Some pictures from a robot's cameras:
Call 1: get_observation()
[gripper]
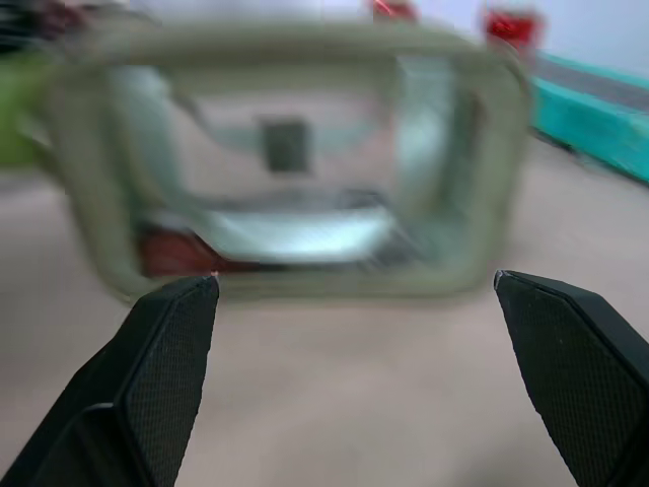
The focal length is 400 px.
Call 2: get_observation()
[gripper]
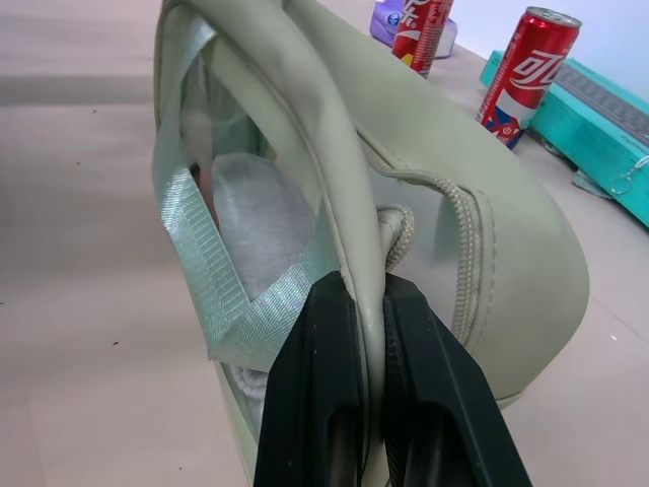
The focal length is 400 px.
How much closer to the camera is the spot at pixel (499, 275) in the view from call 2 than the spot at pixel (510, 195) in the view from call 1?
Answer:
13.3 cm
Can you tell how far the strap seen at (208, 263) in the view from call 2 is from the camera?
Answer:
approx. 17.7 cm
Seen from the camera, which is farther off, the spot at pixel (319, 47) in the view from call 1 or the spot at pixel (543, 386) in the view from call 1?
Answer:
the spot at pixel (319, 47) in the view from call 1
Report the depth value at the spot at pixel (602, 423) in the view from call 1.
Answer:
approx. 6.2 cm
